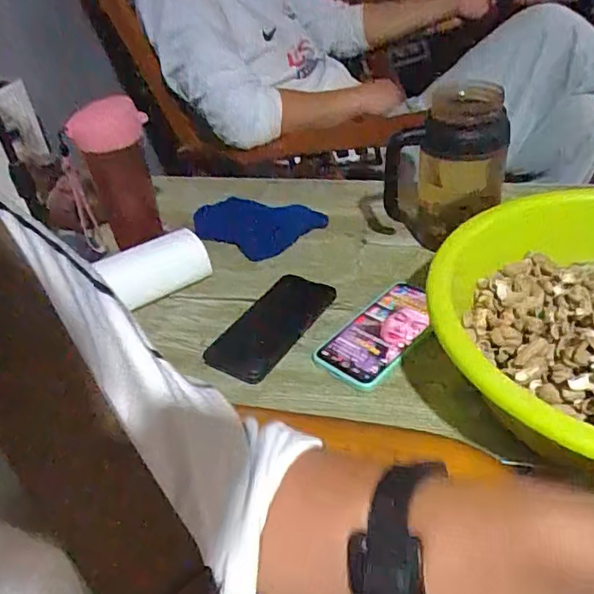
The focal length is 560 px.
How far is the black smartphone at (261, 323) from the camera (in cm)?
61.9
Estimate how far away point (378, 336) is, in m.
0.572
